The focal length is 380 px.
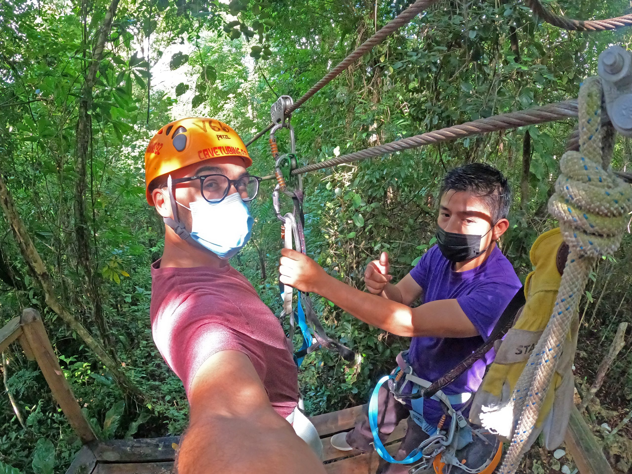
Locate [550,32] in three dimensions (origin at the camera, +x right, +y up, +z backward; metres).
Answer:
(1.48, 1.29, -2.40)

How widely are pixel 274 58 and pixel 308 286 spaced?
580 centimetres

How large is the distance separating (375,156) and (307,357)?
8.04 feet

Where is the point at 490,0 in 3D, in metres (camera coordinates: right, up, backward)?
(1.00, 1.35, -2.18)

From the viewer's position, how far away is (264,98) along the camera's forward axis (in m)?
6.65

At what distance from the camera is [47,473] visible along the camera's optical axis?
7.77 ft

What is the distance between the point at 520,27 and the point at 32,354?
338 centimetres

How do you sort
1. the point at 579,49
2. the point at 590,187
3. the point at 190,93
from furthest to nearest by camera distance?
the point at 190,93 > the point at 579,49 > the point at 590,187

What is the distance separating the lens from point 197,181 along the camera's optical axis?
132 cm

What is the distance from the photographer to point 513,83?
7.30 feet

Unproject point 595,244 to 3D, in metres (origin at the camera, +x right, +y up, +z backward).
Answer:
(0.38, -0.01, -0.52)

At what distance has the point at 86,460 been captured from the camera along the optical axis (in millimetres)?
2467

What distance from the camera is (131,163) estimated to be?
16.2ft

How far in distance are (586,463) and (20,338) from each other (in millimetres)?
2881

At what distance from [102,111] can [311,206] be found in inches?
66.4

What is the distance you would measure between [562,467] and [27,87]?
4.33 meters

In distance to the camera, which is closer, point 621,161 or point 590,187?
point 590,187

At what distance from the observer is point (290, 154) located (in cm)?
137

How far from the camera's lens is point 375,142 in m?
2.64

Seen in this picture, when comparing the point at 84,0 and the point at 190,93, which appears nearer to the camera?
the point at 84,0

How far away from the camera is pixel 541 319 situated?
2.41 ft

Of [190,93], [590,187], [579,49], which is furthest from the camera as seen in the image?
[190,93]
